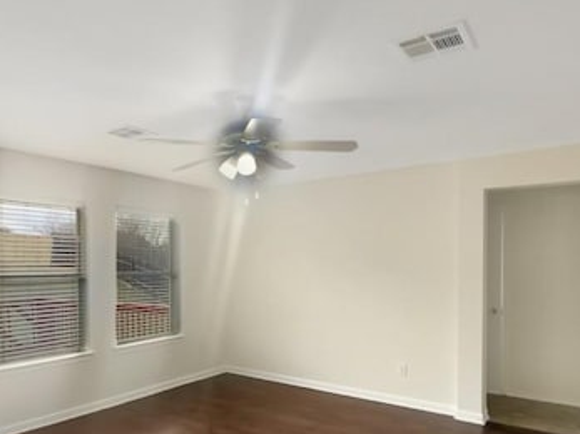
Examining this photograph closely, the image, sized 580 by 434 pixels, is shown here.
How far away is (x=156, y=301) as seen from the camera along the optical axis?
556 centimetres

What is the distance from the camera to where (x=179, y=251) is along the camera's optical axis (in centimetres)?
585

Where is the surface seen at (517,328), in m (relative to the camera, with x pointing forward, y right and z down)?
(5.42, 2.50, 1.26)

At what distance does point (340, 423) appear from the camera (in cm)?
450

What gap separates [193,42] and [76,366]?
368 centimetres

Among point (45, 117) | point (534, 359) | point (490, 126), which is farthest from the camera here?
point (534, 359)

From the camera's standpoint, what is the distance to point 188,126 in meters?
3.46

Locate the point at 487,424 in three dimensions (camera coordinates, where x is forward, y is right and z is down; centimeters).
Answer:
(457, 186, 201)

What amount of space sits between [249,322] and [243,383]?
818 mm

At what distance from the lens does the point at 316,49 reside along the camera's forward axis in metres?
2.30

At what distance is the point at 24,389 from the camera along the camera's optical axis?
156 inches

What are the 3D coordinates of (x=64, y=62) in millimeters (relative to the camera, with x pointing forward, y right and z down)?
(2338, -1196, -811)

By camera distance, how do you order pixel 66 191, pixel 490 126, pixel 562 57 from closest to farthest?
pixel 562 57
pixel 490 126
pixel 66 191

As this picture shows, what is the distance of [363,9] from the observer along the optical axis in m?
1.96

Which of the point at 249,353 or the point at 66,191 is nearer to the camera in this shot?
the point at 66,191

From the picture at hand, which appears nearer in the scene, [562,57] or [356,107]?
[562,57]

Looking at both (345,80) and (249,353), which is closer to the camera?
(345,80)

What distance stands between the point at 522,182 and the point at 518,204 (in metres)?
0.96

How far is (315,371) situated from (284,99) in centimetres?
387

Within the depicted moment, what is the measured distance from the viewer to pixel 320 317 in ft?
18.8

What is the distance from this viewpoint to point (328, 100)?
3024 millimetres

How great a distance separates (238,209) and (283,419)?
9.70ft

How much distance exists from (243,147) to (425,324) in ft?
9.82
